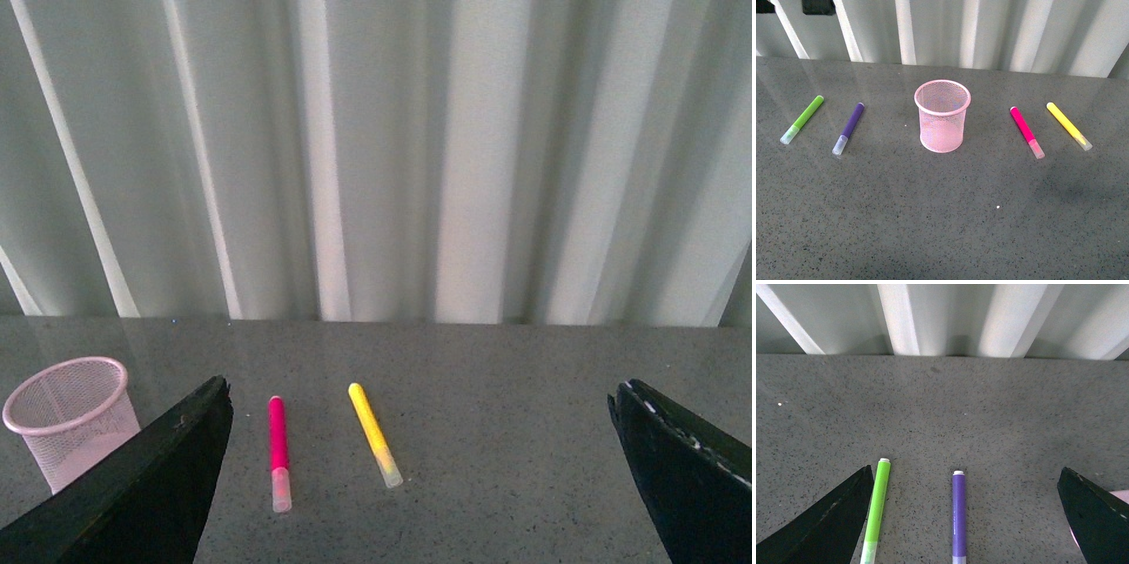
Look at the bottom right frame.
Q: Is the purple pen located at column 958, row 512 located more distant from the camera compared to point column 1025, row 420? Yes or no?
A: no
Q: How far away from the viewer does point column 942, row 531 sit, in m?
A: about 0.279 m
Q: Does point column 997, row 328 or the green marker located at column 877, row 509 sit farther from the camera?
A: point column 997, row 328
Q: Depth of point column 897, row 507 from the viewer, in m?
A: about 0.288 m
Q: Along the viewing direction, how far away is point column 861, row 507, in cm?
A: about 8.9 cm
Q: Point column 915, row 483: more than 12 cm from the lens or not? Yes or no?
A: yes
